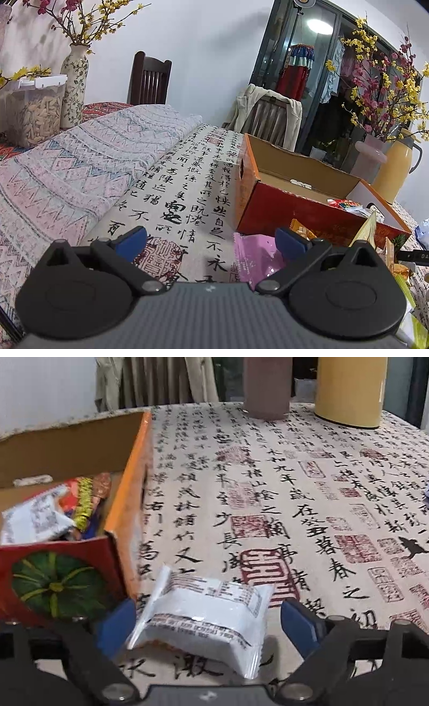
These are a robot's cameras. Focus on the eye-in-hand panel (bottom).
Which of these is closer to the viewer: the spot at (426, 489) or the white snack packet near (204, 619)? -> Going with the white snack packet near (204, 619).
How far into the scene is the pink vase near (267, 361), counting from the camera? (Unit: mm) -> It's roughly 457 mm from the lens.
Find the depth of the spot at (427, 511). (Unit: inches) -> Around 11 in.
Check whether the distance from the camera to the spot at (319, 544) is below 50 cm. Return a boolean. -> True
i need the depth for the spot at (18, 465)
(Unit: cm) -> Close to 32 cm.
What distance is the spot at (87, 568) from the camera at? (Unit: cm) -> Approximately 14 cm.
